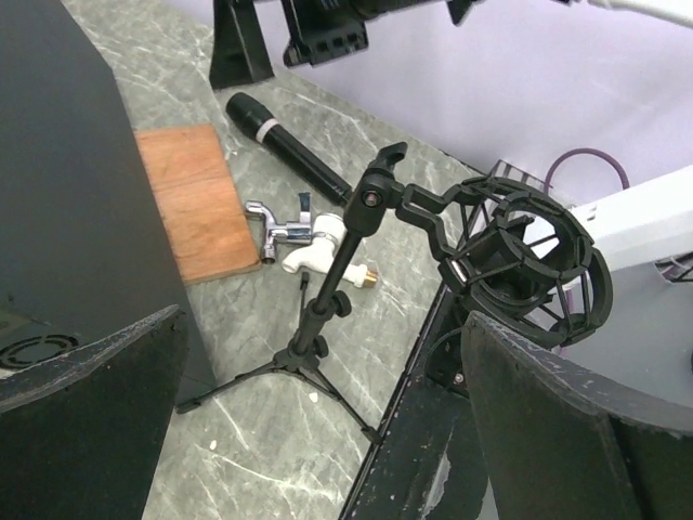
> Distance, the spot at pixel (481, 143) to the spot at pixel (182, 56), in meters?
0.468m.
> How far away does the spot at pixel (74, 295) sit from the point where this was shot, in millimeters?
251mm.
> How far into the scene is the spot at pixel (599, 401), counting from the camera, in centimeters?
7.8cm.
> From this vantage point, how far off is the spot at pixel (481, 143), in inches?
28.5in.
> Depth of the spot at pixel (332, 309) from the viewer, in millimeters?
359mm.
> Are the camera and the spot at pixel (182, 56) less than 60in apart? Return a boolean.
True
